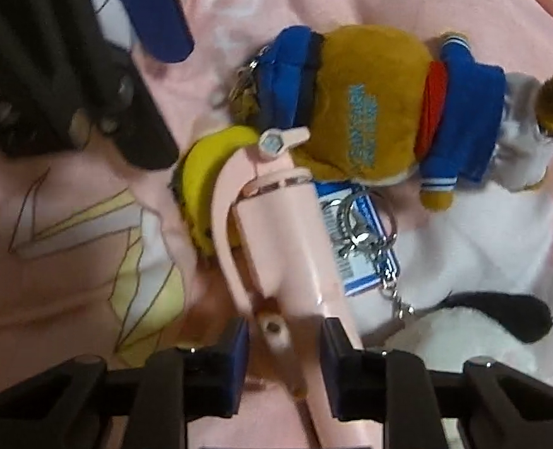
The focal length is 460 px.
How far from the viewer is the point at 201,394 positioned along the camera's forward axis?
3.66 inches

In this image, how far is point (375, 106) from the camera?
0.176m

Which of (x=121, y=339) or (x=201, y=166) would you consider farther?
(x=201, y=166)

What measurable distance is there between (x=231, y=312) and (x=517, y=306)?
130 millimetres

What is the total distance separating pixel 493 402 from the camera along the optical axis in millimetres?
71

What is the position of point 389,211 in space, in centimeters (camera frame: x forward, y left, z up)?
(21.4, -5.2, 0.6)

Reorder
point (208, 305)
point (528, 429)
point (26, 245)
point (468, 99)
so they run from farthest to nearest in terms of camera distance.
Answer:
point (208, 305)
point (468, 99)
point (26, 245)
point (528, 429)

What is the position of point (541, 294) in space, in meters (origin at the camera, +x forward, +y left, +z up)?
(0.206, -0.130, -0.035)

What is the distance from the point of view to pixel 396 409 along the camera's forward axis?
73 millimetres

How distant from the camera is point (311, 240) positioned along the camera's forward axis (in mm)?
178

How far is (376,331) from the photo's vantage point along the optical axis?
20.9 centimetres

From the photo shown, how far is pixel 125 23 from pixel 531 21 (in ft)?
0.642

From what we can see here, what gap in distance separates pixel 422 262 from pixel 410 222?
1.9cm

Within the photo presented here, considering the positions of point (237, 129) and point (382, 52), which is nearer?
point (382, 52)

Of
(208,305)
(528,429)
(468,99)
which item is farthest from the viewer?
(208,305)

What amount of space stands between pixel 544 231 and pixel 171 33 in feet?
0.625

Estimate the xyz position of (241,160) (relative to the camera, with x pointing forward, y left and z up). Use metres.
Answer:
(0.185, 0.014, 0.025)

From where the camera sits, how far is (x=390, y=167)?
0.186 metres

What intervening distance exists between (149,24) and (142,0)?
12 millimetres

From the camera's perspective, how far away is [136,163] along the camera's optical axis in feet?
0.503

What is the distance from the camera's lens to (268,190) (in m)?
0.182

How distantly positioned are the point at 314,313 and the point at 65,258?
0.304ft

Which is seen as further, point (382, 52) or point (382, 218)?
point (382, 218)
